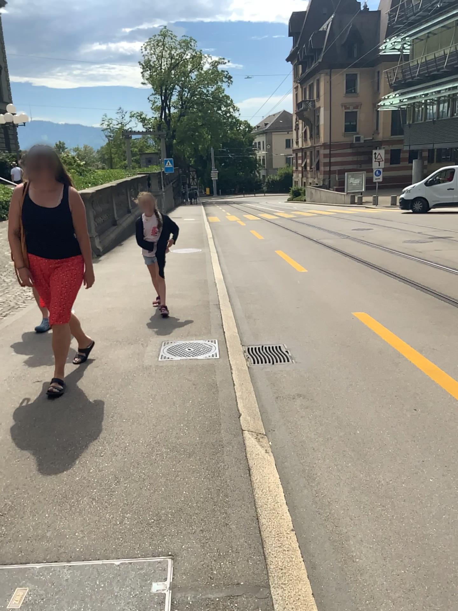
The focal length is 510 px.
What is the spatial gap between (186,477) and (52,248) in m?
1.94

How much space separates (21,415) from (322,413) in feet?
6.29

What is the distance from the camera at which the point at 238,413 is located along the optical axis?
316 cm

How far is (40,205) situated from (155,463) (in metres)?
1.94

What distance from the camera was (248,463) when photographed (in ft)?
8.64

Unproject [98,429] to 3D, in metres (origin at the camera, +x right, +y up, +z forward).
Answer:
(-0.77, -0.77, 3.03)

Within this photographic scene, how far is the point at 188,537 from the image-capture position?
2090 mm

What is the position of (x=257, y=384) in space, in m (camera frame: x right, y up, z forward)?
(0.23, -0.65, 3.93)

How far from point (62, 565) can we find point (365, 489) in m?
1.43

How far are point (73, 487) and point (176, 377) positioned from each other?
1439mm

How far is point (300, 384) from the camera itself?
151 inches

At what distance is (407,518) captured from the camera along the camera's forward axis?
7.54ft

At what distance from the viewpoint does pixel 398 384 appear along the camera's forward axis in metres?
3.72

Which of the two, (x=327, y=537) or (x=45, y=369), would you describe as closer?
(x=327, y=537)

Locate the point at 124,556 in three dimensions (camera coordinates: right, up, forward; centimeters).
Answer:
(-40, -99, 198)

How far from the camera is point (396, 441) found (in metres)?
2.94

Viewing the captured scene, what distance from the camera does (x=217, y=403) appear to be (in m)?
3.35

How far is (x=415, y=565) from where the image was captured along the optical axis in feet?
6.61

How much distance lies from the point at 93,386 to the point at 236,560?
203cm
